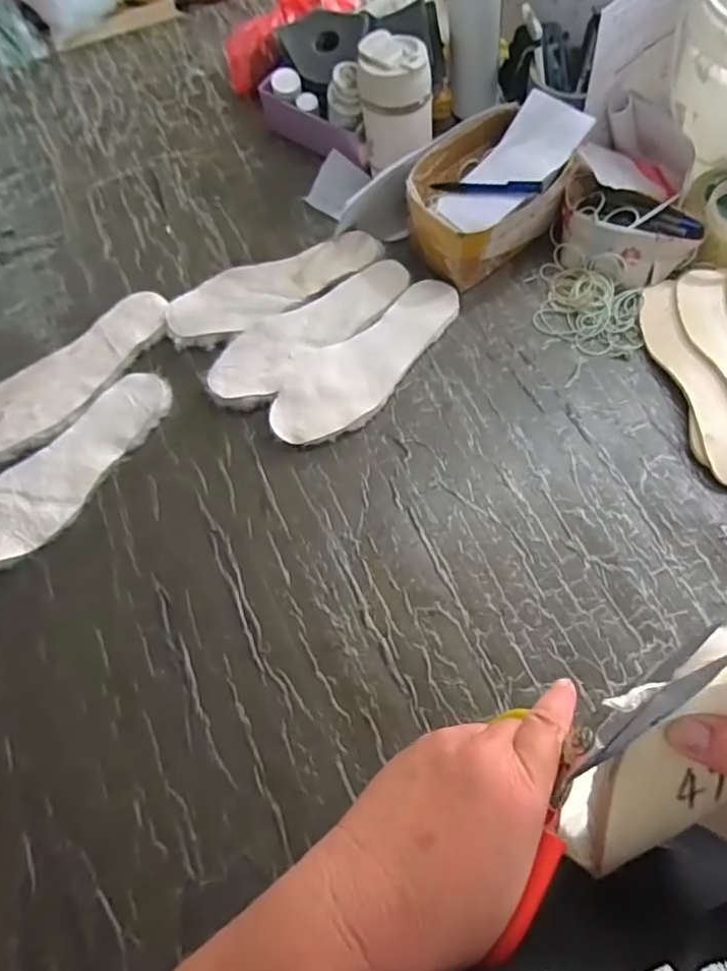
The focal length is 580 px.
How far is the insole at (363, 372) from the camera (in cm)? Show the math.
Endpoints: (270, 429), (459, 309)
True span ≈ 24.6 cm
Span in the image = √((459 - 270)² + (429 - 309)²) = 224 px
Distance from the camera = focal length · true span / span in the image = 580 · 24.6 / 224 = 63.7 cm
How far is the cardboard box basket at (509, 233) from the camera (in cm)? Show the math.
Endpoints: (428, 267), (564, 178)
True span ≈ 19.3 cm
Span in the image = √((564 - 428)² + (267 - 178)²) = 163 px
Distance from the camera = focal length · true span / span in the image = 580 · 19.3 / 163 = 68.7 cm
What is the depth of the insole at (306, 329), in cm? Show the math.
Endpoints: (213, 398), (395, 260)
True span ≈ 26.1 cm
Span in the image = √((395 - 213)² + (398 - 260)²) = 228 px
Distance from the camera = focal length · true span / span in the image = 580 · 26.1 / 228 = 66.4 cm
